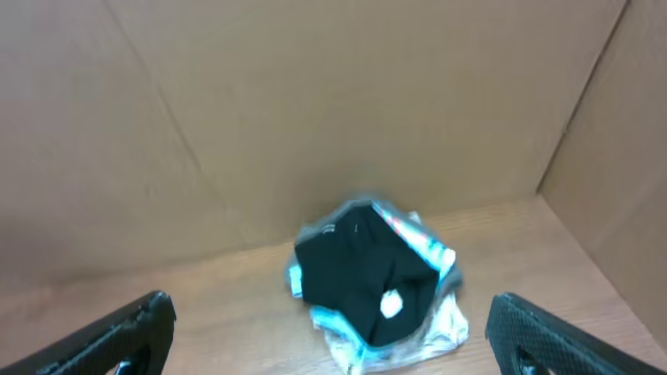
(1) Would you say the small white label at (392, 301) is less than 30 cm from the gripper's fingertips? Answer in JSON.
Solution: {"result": false}
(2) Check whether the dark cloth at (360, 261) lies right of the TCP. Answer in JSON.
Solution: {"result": true}
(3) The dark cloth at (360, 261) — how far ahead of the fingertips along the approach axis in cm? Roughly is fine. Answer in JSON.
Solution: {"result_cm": 35}
